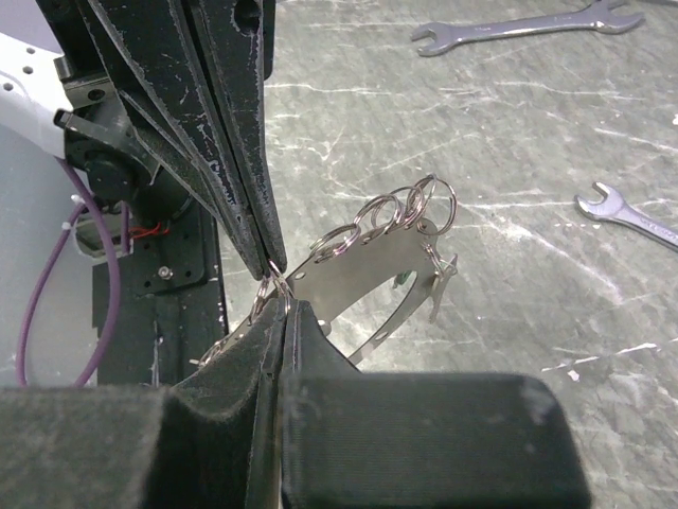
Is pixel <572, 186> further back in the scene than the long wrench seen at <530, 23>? no
